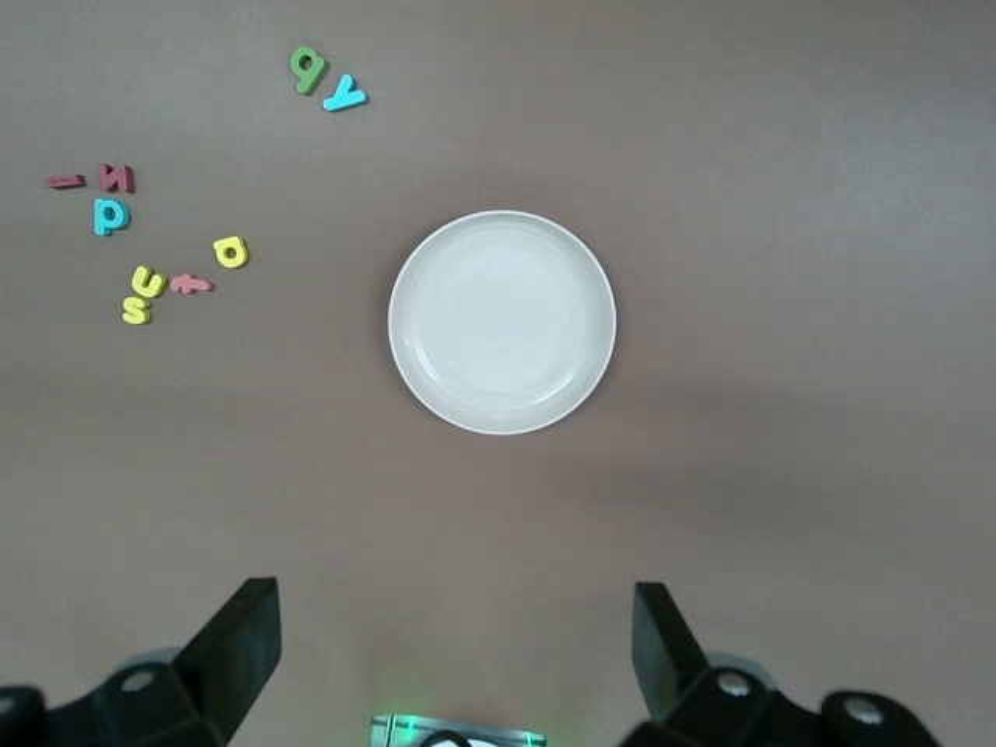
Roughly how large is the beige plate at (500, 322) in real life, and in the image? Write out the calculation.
Actual size ~ 20.0 cm
Edges: (388, 322), (617, 322)
Size in pixels = 617 - 388 = 229 px
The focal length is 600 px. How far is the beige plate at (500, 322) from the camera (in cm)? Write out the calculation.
Distance from the camera = focal length * actual size / size in pixels = 600 * 20.0 / 229 = 52.4 cm
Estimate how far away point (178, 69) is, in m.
0.49
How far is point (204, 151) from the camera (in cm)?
51.1
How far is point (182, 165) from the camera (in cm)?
51.4
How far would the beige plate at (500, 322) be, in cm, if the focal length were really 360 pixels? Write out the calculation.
Distance from the camera = focal length * actual size / size in pixels = 360 * 20.0 / 229 = 31.4 cm
